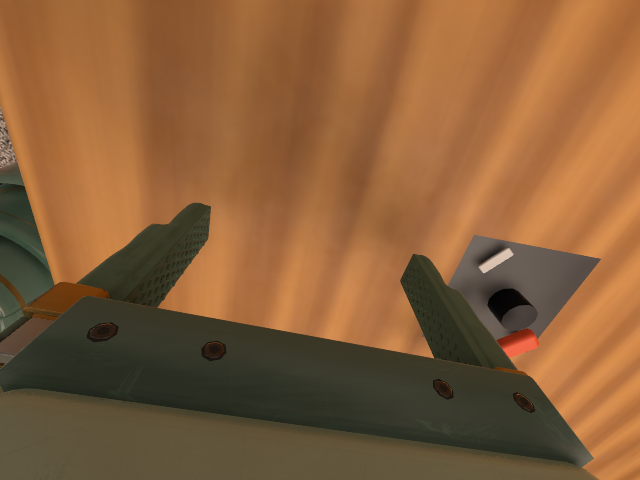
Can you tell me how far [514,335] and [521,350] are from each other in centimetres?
1.0

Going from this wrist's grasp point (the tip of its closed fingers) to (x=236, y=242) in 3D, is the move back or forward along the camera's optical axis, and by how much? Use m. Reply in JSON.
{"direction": "forward", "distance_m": 0.030}

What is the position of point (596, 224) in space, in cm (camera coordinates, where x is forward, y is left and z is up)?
(17.7, -17.7, 1.0)

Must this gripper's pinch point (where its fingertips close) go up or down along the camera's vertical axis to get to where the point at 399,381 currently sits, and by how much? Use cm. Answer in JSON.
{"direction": "down", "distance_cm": 2.8}

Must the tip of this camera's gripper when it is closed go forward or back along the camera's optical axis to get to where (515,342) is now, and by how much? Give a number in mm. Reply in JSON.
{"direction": "forward", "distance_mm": 22}

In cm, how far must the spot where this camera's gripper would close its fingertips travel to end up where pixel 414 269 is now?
5.6

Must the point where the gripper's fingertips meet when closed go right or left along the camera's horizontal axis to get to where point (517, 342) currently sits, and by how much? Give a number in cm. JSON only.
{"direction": "right", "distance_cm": 12.8}

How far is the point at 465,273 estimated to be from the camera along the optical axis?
0.195m

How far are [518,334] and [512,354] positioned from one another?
14 millimetres

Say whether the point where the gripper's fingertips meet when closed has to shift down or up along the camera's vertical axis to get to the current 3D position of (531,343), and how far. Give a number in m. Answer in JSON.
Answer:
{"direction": "down", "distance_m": 0.062}

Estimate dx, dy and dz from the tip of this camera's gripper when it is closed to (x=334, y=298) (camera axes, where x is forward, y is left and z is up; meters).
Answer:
(0.052, -0.015, -0.040)

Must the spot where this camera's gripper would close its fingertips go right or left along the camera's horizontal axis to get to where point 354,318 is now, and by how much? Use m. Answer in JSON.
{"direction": "right", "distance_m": 0.031}

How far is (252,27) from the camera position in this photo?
0.129 meters

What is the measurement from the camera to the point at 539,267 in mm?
193

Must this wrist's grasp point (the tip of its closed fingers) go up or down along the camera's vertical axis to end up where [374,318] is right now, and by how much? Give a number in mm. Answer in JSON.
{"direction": "down", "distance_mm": 57}

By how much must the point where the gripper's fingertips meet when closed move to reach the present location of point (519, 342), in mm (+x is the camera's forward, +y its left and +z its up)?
(21, -129, -61)

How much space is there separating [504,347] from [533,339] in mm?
17

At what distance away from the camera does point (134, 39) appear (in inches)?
5.17

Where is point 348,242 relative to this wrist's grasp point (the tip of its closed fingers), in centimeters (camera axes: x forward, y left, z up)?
(3.0, -2.3, 0.2)

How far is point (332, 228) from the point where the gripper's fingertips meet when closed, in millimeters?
30
